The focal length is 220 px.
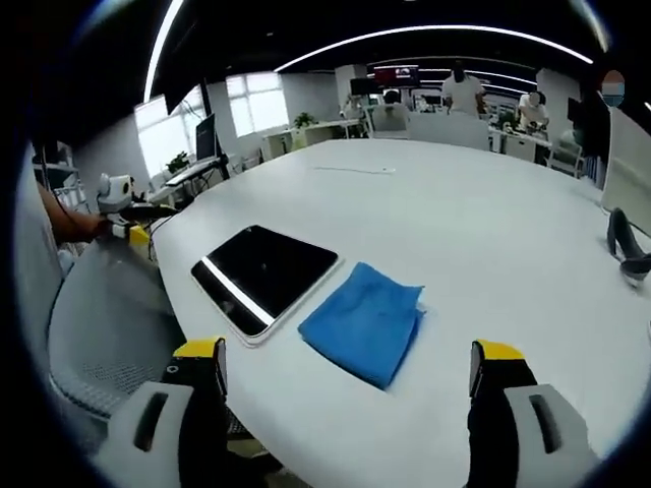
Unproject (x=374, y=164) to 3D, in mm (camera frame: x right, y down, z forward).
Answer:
(121, -270, 650)

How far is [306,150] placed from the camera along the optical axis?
1.08 metres

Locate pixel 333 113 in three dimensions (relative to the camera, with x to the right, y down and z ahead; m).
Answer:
(-0.122, -3.816, 5.230)

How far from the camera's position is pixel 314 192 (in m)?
0.50

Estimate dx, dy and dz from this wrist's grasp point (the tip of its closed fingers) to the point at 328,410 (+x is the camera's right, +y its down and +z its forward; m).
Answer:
(-0.019, 0.074, 0.006)

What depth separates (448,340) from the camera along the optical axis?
166mm

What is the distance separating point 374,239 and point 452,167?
470 mm

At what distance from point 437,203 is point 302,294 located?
30.7 centimetres

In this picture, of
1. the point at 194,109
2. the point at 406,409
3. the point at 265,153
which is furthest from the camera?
the point at 265,153

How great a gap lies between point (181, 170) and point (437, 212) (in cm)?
271.0

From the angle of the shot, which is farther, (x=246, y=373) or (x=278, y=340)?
(x=278, y=340)

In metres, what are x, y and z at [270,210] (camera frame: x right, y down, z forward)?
(-0.151, -0.082, 0.459)

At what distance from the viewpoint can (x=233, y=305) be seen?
23.3 centimetres

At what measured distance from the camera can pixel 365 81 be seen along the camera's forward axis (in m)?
2.78

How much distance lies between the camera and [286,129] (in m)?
4.59

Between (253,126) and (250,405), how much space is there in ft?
17.40

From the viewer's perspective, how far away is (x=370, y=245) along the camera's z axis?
0.986ft

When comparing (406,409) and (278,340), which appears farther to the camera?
(278,340)

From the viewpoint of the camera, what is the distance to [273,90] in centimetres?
405.3

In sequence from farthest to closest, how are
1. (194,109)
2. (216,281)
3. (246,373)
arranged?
(194,109) > (216,281) > (246,373)

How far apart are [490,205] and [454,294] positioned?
27.4 cm

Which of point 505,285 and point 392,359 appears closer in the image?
point 392,359

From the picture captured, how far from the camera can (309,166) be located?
74.7 centimetres

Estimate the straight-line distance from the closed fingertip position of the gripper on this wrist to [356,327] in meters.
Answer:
0.06

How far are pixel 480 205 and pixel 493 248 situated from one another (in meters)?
0.15

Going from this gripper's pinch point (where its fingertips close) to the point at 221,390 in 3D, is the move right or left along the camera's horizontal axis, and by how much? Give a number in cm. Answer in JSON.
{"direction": "left", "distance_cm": 6.3}

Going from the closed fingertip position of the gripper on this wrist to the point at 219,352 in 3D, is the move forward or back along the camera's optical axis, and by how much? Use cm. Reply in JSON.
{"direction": "back", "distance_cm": 4.0}
